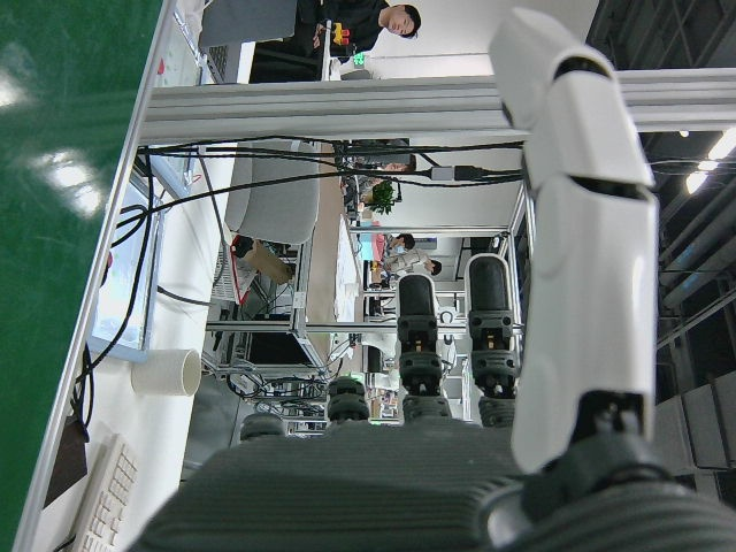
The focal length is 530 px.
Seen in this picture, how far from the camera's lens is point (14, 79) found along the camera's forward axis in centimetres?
27.8

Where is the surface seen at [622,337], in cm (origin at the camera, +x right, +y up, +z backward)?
(3.8, -0.9, -7.9)

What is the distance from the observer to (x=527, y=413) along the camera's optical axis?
89 mm

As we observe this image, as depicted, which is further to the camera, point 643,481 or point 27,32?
point 27,32

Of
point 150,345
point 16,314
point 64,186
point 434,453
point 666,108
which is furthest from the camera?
point 150,345

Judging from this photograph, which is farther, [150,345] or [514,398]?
[150,345]

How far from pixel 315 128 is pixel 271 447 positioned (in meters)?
0.51

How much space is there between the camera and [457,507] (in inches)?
3.32

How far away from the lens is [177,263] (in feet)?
3.56

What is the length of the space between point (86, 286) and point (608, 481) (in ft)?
1.13

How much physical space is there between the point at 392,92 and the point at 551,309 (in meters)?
0.52

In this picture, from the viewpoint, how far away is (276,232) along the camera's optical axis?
1794mm

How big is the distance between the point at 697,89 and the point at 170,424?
101.0 centimetres

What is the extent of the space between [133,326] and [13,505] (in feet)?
2.10

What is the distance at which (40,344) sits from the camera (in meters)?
0.30

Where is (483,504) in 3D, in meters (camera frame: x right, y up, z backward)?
(0.018, -0.036, -0.085)

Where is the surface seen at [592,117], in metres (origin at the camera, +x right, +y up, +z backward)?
(0.037, 0.027, -0.088)

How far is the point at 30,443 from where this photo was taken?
11.39 inches

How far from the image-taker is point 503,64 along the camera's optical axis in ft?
0.35

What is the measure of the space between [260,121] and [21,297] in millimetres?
349

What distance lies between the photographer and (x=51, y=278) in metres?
0.31

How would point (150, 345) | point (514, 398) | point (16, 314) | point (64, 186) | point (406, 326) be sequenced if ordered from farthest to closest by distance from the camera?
point (150, 345)
point (64, 186)
point (16, 314)
point (406, 326)
point (514, 398)

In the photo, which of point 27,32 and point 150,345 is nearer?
point 27,32
